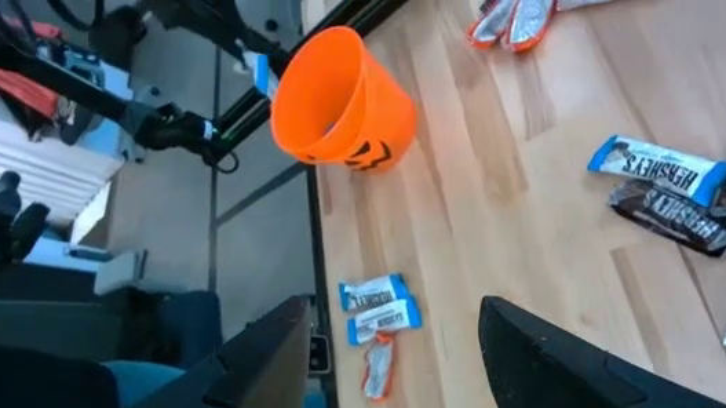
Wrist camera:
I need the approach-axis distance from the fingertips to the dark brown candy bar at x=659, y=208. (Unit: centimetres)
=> Roughly 21.9cm ahead of the tips.
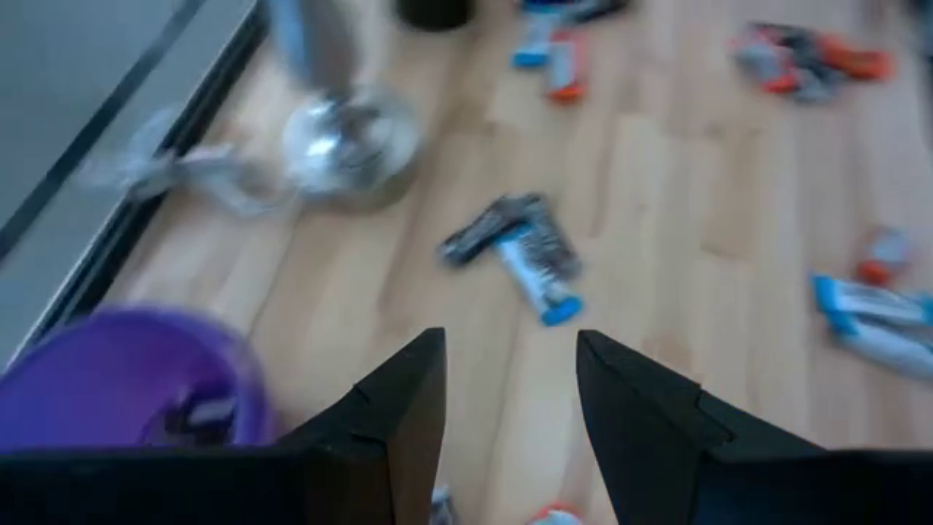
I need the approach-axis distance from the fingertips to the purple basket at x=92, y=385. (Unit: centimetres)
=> Roughly 16.0cm ahead of the tips.
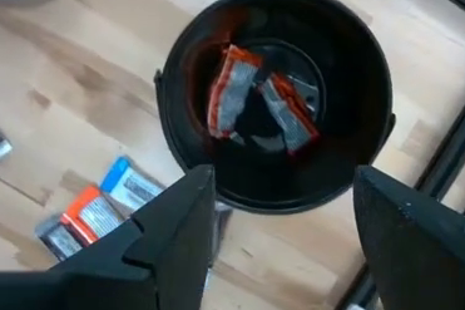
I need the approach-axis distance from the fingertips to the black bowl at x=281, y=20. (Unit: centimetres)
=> Roughly 23.7cm ahead of the tips.
